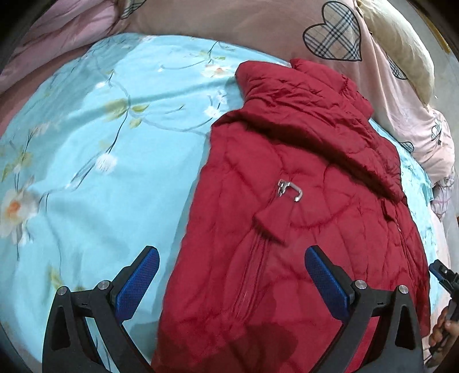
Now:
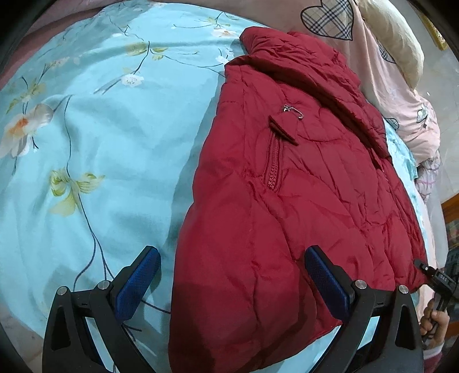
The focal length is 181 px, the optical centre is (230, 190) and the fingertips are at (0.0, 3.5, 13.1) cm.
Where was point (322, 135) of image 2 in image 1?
[322, 214]
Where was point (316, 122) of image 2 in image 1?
[318, 196]
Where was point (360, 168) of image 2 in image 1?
[367, 236]
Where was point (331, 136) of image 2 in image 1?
[334, 210]
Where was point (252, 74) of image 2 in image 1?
[240, 141]
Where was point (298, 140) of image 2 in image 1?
[290, 237]
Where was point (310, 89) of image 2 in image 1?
[314, 147]
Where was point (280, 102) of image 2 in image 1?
[272, 179]
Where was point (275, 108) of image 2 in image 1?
[265, 193]
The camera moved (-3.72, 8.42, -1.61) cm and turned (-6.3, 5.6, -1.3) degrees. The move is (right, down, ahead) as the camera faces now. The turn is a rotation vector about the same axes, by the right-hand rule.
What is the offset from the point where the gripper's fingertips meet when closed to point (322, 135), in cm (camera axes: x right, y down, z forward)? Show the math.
In image 1: (322, 214)
Lens distortion: too large to triangulate
Depth by eye ≈ 21.6 cm
Right of the camera ≈ 12.5 cm
Down from the camera ≈ -7.6 cm
From the fingertips = (right, down, depth) − fingertips = (12.5, -7.6, 21.6) − (0.0, 3.5, 13.1) = (12.5, -11.1, 8.5) cm
Would the fingertips close on that exact spot? no
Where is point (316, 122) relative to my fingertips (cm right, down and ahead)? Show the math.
In image 1: (318, 196)
Lens distortion: too large to triangulate
Depth by eye ≈ 22.4 cm
Right of the camera ≈ 12.3 cm
Down from the camera ≈ -9.8 cm
From the fingertips = (right, down, depth) − fingertips = (12.3, -9.8, 22.4) − (0.0, 3.5, 13.1) = (12.3, -13.3, 9.3) cm
Would the fingertips close on that exact spot? no
